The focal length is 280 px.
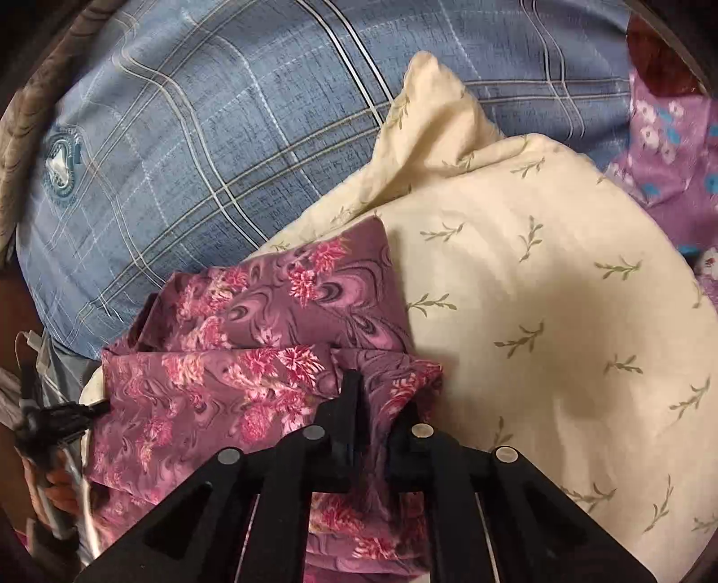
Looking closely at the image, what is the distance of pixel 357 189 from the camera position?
6.75 inches

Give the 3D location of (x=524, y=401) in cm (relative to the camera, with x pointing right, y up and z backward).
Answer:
(6.2, -3.7, -8.9)

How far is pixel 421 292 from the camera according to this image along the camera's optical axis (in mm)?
133

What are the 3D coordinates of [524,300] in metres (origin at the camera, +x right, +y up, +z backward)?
(0.070, 0.003, -0.106)

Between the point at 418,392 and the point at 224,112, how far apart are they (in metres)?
0.24

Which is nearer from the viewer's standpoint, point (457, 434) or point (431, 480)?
point (431, 480)

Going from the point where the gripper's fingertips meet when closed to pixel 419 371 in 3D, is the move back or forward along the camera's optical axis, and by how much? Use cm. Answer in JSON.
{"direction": "back", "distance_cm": 3.1}

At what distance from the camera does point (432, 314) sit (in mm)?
125

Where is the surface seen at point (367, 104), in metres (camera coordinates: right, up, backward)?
(0.003, 0.139, -0.153)

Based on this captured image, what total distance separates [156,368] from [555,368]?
24.0 cm

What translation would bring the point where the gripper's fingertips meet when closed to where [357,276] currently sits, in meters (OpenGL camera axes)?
(-0.004, 0.052, -0.010)

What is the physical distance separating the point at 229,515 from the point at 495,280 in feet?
0.43

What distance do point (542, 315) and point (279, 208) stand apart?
196mm

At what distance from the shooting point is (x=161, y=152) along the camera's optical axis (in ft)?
0.58

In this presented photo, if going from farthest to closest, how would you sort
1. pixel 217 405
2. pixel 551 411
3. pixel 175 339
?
pixel 175 339, pixel 217 405, pixel 551 411

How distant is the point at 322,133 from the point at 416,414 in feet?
0.61

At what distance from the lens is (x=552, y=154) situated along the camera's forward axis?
0.12 metres

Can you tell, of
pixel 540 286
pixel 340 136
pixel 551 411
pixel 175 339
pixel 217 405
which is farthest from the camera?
pixel 175 339

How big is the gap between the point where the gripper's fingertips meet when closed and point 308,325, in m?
0.04

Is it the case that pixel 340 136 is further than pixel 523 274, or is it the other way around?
pixel 340 136

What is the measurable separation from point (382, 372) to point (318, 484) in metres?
0.05

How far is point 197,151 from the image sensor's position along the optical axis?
0.586ft

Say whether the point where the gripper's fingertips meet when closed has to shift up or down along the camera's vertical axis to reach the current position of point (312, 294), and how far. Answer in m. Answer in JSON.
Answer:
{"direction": "up", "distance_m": 0.043}

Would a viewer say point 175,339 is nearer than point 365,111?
No

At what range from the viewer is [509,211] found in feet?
0.41

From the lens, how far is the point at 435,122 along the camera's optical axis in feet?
0.43

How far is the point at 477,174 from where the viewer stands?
140mm
